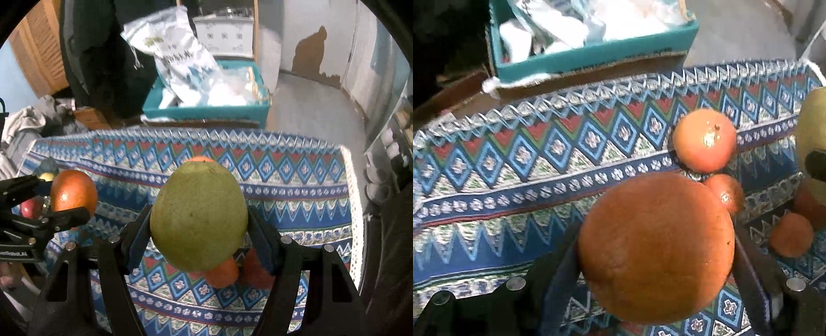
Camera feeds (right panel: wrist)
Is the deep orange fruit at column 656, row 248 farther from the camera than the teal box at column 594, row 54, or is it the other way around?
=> The teal box.
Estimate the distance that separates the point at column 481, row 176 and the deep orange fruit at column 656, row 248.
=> Approximately 8.7 inches.
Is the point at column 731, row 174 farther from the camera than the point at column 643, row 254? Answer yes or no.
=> yes
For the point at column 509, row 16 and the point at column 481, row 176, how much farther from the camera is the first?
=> Around 7.7 inches, I think.
